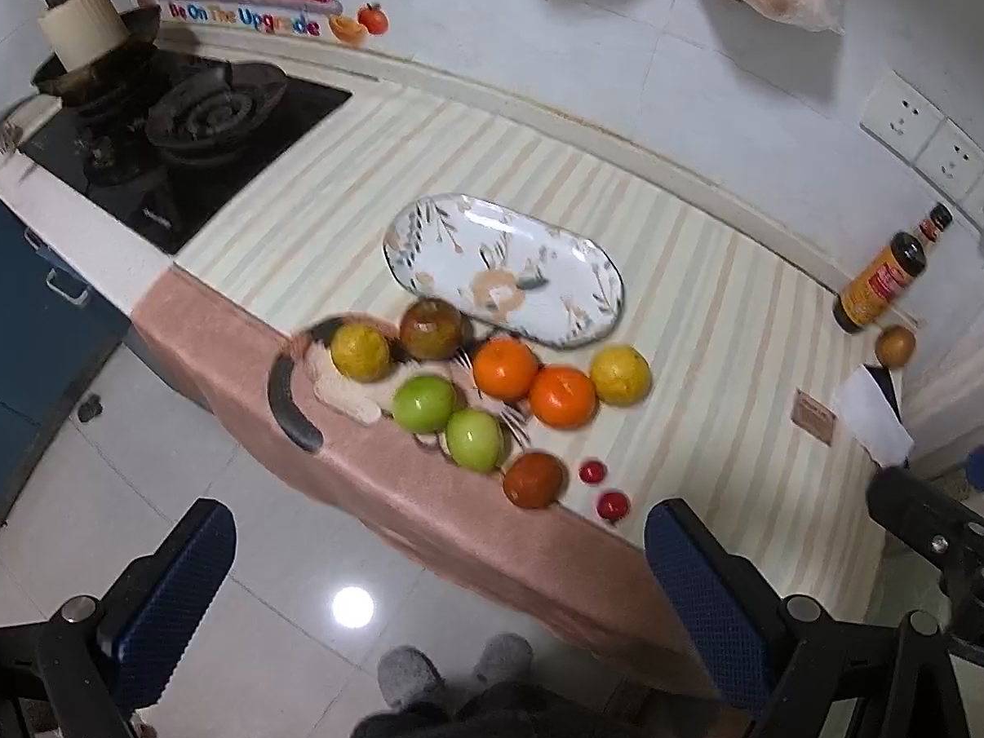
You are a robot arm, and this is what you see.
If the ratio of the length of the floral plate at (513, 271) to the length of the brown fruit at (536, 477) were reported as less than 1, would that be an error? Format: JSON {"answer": "yes"}
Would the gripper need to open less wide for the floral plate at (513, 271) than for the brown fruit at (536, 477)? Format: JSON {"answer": "no"}
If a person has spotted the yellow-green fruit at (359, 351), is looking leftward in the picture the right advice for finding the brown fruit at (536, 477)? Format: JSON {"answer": "no"}
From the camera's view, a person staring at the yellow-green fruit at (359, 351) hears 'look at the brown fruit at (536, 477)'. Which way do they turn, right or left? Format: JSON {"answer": "right"}
